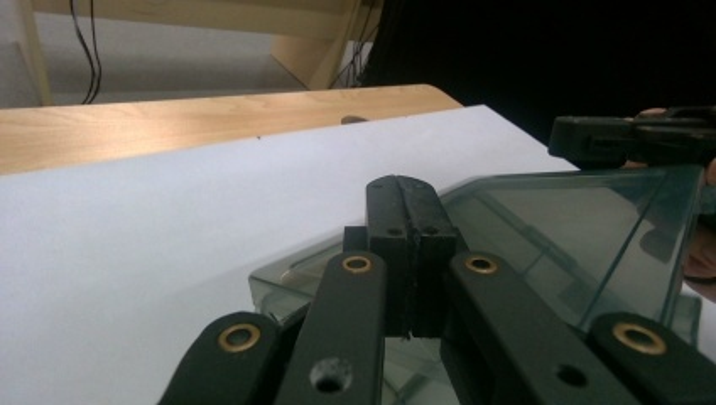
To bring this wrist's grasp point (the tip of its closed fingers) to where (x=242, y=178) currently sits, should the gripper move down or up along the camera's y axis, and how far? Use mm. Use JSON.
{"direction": "up", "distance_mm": 24}

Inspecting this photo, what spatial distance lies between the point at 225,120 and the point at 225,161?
0.10 meters

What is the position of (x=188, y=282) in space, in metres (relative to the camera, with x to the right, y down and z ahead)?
(-0.088, 0.043, 0.192)

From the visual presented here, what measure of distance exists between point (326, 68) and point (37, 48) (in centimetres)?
110.8

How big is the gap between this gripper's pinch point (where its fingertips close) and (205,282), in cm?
12.9

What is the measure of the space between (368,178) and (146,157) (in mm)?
170

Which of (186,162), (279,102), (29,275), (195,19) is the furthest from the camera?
(195,19)

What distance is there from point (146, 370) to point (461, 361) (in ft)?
0.48

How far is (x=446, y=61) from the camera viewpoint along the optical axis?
124.2 cm

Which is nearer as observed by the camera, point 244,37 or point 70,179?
point 70,179

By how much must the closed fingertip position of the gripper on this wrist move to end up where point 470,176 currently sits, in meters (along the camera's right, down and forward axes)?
(0.107, -0.033, 0.266)

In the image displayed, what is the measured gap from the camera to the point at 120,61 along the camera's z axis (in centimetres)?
161.2

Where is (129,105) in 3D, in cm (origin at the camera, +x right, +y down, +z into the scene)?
(-20.1, -8.5, 32.1)

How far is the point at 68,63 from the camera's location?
148.1cm

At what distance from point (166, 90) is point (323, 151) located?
1.53 metres

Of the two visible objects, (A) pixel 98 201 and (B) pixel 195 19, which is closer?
(A) pixel 98 201

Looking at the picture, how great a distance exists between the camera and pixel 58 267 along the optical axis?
176 millimetres

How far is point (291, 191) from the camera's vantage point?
27.2 centimetres

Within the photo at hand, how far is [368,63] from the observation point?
1483 millimetres

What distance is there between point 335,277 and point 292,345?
14 millimetres

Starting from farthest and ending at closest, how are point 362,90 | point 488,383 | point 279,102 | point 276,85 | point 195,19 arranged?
point 276,85 → point 195,19 → point 362,90 → point 279,102 → point 488,383

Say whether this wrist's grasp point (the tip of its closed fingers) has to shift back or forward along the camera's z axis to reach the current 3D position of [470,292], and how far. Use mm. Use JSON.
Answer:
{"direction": "back", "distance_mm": 48}

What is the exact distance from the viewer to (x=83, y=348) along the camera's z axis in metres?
0.15

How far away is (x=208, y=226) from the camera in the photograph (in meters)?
0.22

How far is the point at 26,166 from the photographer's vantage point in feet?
0.78

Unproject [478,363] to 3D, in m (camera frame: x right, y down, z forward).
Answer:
(0.022, 0.028, 0.064)

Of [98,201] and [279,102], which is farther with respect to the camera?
[279,102]
